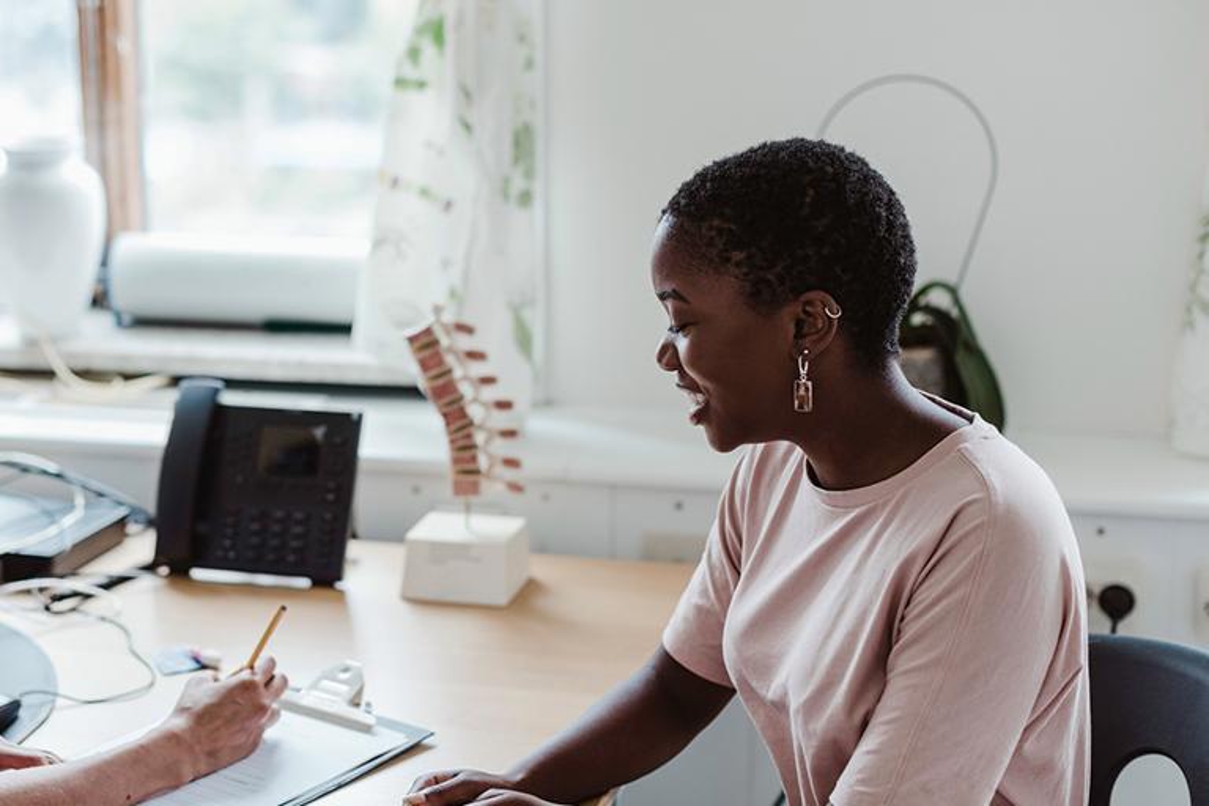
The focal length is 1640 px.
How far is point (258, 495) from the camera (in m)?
1.975
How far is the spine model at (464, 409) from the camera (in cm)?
192.1
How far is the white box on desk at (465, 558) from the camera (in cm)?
190.0
